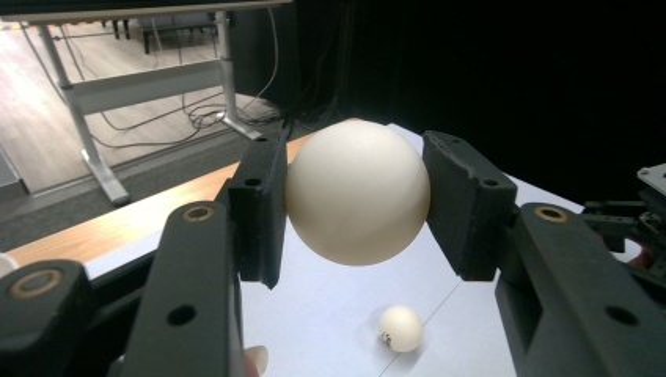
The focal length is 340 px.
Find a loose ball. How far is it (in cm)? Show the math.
Location: (401, 329)
Edges: (400, 305), (400, 352)
Size in the image = 352 - 305 = 47 px
Actual size ≈ 3.9 cm
Distance from the camera = focal length · actual size / size in the image = 340 · 3.9 / 47 = 28.2 cm
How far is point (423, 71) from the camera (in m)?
1.433
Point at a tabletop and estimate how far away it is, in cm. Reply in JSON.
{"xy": [330, 313], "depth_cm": 34.4}
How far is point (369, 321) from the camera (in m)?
0.339
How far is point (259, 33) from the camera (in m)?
1.902
